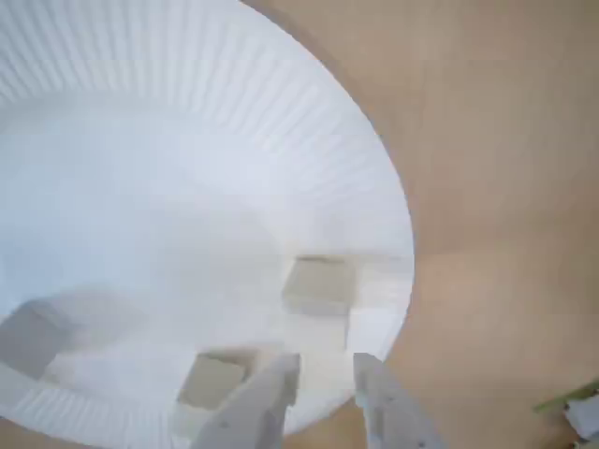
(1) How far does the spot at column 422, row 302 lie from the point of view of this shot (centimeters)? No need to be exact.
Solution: Approx. 18cm
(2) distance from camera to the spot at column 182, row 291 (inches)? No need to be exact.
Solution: Approx. 6in
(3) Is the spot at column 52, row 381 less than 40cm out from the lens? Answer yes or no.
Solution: Yes
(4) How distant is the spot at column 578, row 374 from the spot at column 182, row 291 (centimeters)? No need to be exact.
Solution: Approx. 19cm
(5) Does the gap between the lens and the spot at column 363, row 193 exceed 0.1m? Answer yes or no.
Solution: Yes
